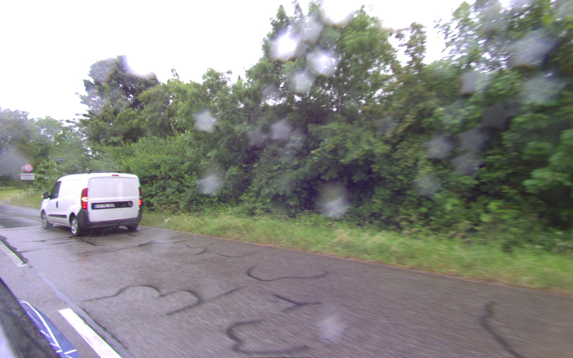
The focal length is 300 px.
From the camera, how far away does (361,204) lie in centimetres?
865

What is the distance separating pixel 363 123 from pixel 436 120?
68.9 inches

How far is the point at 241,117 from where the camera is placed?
980 centimetres

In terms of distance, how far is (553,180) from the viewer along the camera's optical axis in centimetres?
541

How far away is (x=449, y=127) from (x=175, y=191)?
915cm

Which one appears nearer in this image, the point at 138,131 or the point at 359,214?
the point at 359,214

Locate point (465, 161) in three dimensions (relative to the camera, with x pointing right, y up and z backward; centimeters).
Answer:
(487, 42, -791)

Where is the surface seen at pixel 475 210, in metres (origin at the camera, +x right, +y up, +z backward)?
(4.42, -0.72, -6.81)

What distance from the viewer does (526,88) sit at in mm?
5915

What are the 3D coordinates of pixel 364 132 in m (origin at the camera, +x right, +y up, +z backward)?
(2.02, 1.08, -7.33)

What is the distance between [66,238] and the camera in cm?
772

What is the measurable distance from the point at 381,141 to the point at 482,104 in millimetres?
2316

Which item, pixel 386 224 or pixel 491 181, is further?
pixel 386 224

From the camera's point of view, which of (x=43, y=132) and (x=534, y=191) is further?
(x=43, y=132)

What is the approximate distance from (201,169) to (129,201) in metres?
2.92

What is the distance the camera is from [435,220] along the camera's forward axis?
701 centimetres

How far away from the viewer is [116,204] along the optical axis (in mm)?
8852

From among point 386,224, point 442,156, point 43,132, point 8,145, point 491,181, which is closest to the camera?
point 491,181

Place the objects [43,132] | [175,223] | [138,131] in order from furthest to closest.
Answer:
1. [43,132]
2. [138,131]
3. [175,223]

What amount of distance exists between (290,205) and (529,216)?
601cm

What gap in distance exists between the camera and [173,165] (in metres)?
11.5

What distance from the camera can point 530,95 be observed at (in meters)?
5.91

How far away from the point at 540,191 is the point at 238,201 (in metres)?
8.35
